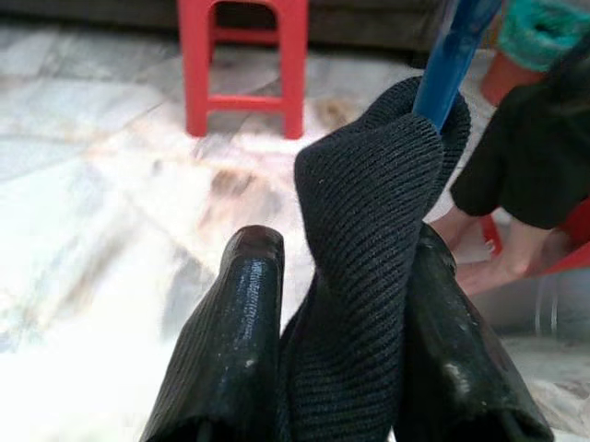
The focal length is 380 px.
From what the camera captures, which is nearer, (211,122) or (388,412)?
(388,412)

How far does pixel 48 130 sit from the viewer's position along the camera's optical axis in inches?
39.25

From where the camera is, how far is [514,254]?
0.718m

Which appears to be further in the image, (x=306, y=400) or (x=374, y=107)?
(x=374, y=107)

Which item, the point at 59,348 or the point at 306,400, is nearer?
the point at 306,400

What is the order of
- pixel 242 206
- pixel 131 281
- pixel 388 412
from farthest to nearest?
pixel 242 206, pixel 131 281, pixel 388 412

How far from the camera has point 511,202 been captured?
0.628 m

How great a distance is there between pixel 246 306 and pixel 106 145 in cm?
108.1

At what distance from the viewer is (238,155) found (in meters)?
1.033

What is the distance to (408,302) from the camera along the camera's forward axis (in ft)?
0.205

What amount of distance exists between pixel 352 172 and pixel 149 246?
0.872 metres

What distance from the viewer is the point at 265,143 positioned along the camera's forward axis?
1.071m

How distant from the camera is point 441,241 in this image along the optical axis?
80 mm

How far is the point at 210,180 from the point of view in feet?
3.205

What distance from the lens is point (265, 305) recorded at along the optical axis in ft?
0.208

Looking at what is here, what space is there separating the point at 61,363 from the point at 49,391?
50mm

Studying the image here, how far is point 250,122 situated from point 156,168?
0.307 metres

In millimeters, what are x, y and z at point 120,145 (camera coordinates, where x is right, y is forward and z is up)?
(-478, 998, 206)

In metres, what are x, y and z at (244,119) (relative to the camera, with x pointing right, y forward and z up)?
(-0.158, 1.107, 0.307)

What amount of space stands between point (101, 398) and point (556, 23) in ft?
4.048

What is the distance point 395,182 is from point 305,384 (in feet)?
0.122

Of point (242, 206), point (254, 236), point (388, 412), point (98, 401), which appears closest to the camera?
point (388, 412)

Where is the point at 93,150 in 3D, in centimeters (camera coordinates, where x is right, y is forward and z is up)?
(-54.1, 98.1, 19.1)
